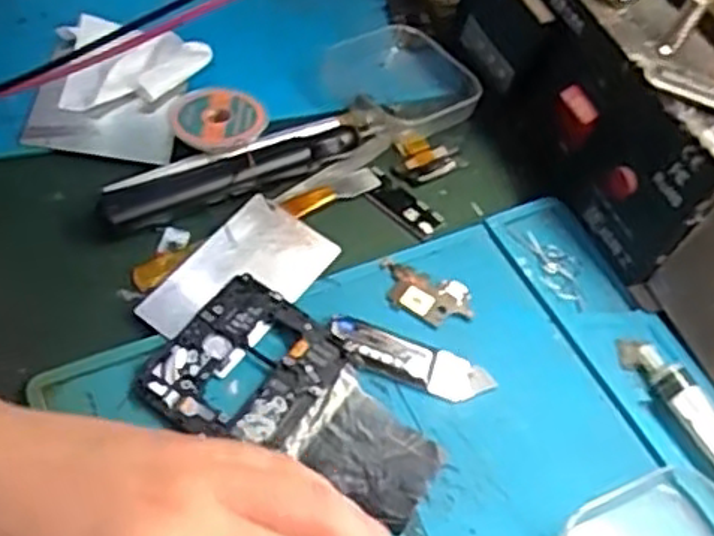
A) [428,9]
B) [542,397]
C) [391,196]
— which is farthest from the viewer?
[428,9]

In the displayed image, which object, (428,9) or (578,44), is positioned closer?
(578,44)

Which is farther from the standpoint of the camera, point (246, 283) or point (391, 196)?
point (391, 196)

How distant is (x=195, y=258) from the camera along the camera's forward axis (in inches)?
13.65

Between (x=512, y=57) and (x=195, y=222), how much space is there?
161 mm

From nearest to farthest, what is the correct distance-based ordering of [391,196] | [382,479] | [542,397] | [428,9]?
[382,479] → [542,397] → [391,196] → [428,9]

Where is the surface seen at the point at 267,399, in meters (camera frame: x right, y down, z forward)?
(-0.034, 0.049, 0.315)

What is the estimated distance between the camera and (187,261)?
0.346m

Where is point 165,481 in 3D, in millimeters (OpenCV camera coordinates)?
(-54, 60, 236)

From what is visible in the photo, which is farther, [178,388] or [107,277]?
[107,277]

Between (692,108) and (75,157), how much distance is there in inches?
9.79

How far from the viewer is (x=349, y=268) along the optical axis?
36.2cm

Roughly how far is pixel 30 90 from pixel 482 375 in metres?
0.228

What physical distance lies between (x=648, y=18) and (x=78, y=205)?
0.801ft

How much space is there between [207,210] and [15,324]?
9.2cm

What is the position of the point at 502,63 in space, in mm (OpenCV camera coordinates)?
(66, -94, 402)

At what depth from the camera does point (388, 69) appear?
0.432 m

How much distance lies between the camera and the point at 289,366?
32.3 cm

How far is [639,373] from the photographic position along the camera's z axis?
354mm

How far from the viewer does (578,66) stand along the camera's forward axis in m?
0.358

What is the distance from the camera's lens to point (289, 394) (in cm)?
31.7

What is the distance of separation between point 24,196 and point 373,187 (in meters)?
0.155

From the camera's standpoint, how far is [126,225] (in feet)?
1.145
